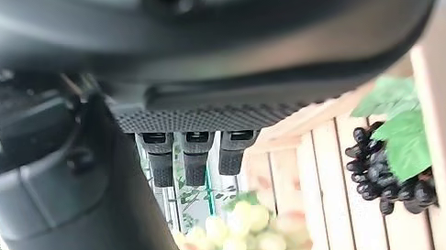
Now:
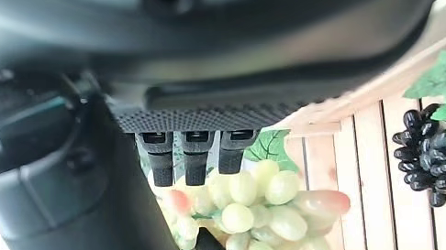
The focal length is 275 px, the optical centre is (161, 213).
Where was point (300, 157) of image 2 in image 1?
[266, 170]
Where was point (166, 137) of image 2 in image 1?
on the gripper
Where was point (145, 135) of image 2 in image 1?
on the gripper
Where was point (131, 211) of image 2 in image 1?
on the gripper
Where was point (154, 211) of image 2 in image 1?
on the gripper
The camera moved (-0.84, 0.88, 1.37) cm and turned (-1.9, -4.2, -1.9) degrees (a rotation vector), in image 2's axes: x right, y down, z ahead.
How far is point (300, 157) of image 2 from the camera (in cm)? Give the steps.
In image 1: (266, 170)
Lens distortion: small
With the camera's turn undone = (266, 170) rotated by (1.9, 4.2, 1.9) degrees = (292, 163)
Disparity in x = 292 - 300 = -8 px, too small to triangulate
Depth by eye: about 56.6 cm
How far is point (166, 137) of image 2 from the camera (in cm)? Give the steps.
In image 1: it moves with the camera, so can't triangulate
Depth by eye: about 12.9 cm
